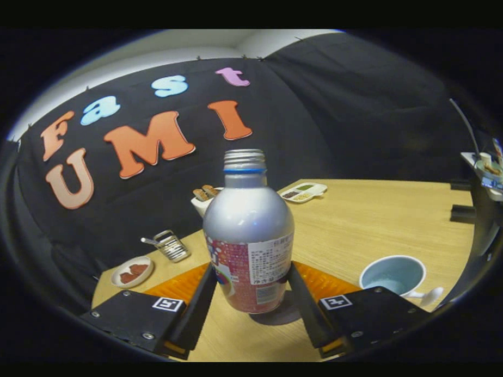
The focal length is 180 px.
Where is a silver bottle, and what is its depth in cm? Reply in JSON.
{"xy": [247, 218], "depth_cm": 9.8}
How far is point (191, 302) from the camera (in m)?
0.081
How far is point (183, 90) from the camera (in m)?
0.534
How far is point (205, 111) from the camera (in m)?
0.594
